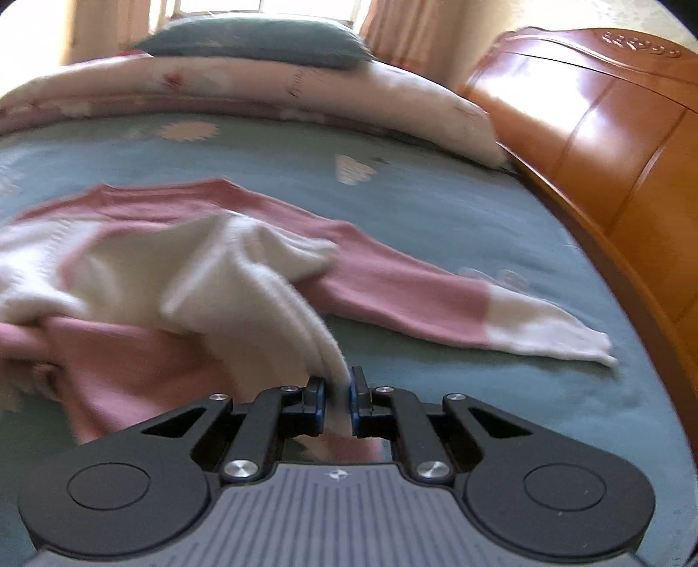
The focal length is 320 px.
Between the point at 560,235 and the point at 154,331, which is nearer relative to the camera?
the point at 154,331

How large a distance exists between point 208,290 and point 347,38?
2.731ft

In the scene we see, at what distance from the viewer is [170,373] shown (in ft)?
0.57

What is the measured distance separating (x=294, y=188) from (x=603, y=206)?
641mm

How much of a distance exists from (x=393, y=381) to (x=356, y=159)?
19.15 inches

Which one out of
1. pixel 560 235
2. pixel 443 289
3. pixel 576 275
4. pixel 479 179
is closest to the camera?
pixel 443 289

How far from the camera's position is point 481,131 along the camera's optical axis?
748 millimetres

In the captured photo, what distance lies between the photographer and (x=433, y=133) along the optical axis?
0.74 metres

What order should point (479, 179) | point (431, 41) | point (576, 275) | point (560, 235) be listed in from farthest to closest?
point (431, 41), point (479, 179), point (560, 235), point (576, 275)

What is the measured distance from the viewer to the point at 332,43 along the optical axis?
64.5 cm

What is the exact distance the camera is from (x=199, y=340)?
18.4cm

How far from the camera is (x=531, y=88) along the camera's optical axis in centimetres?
77.8

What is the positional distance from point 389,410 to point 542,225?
0.68 m

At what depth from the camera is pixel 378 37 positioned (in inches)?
63.92

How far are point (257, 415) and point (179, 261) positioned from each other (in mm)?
145

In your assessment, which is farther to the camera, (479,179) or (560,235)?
(479,179)

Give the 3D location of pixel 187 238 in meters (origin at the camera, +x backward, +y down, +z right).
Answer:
(-0.187, -0.037, -0.094)

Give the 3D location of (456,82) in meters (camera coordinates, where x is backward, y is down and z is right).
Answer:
(-1.644, -1.377, 0.765)

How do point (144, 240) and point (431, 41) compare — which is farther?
point (431, 41)

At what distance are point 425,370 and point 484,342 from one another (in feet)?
0.25

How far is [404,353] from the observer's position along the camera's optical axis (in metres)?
0.28

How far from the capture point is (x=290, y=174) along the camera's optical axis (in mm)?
499

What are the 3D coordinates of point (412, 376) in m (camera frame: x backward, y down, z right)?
(-0.265, 0.067, 0.063)
